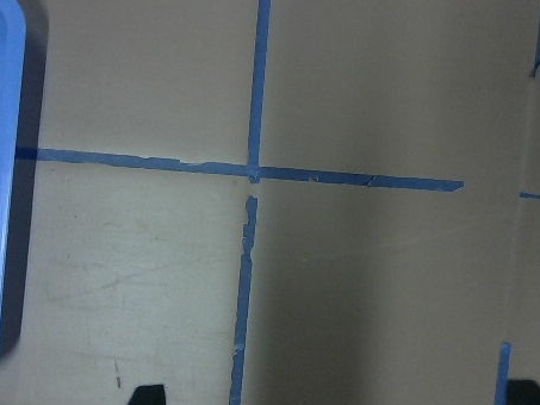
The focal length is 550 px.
the surface at <471, 244> camera depth	48.8cm
the surface at <264, 335> / the surface at <124, 53> distance	27.0cm
distance from camera to the surface at <75, 31>	46.2cm
camera-to-surface at <253, 307> distance	48.7cm
measured depth of the surface at <527, 228>	48.8cm
the surface at <182, 150> distance to camera	47.3cm
